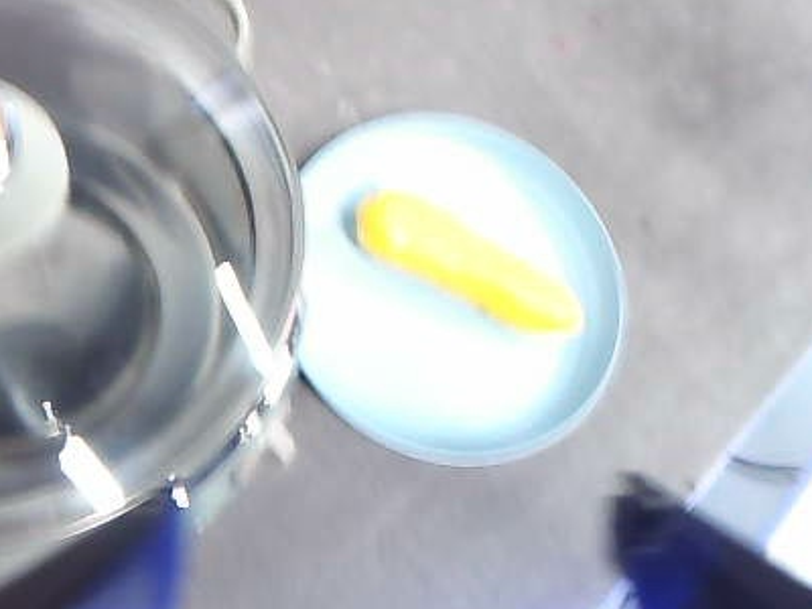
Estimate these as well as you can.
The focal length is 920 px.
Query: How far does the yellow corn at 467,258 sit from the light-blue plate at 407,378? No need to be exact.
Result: about 3 in
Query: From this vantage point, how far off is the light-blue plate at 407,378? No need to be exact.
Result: about 19 in
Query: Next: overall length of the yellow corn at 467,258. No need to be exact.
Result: about 5 in
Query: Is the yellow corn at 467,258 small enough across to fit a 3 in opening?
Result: yes
